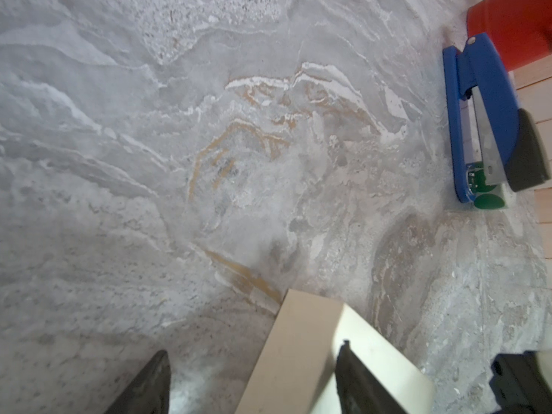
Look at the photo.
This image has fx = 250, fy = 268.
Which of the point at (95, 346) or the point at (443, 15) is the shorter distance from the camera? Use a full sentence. In the depth comparison of the point at (95, 346) and the point at (443, 15), the closer one is the point at (95, 346).
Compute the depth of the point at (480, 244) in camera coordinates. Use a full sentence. The camera is separated from the point at (480, 244) by 30.9 cm.
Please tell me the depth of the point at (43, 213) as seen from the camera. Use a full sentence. Measured from the camera, the point at (43, 213) is 7.5 cm away.
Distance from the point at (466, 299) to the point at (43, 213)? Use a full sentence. The estimated distance from the point at (466, 299) to the point at (43, 213) is 34.2 cm.
